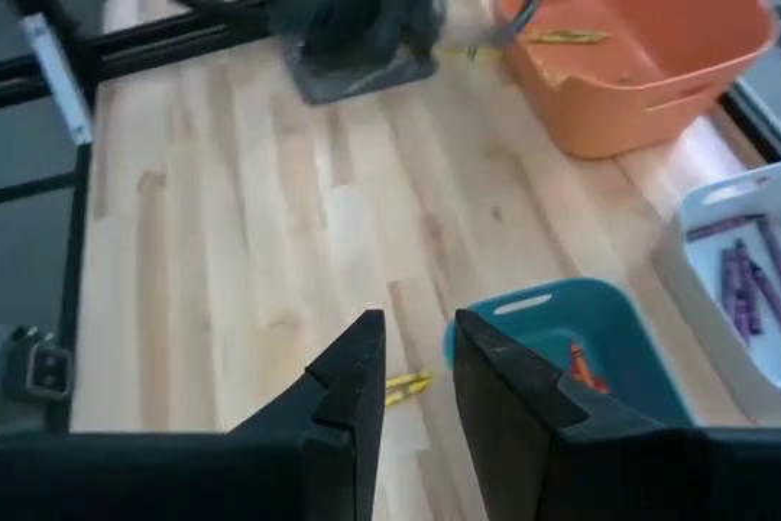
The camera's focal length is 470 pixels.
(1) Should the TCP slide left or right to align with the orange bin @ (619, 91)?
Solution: For the orange bin @ (619, 91), it's right.
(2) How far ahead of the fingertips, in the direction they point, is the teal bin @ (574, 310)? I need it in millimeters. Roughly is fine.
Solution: 251 mm.
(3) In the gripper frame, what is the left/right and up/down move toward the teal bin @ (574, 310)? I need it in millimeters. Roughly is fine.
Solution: Go 148 mm to the right and 121 mm down.
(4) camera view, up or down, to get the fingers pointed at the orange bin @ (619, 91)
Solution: Up, in its own frame.
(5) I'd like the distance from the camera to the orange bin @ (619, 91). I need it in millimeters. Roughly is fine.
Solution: Approximately 388 mm.
